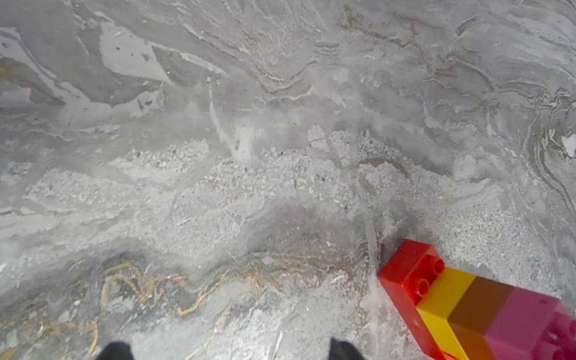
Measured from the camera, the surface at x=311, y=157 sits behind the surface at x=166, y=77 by 4.5 cm.
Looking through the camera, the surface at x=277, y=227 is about 20.5 cm away.
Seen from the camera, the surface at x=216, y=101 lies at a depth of 18.5 cm.
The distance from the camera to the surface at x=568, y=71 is 34.9 cm.
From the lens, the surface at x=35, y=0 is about 14.0 cm away.
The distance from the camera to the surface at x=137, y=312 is 16.8 cm.
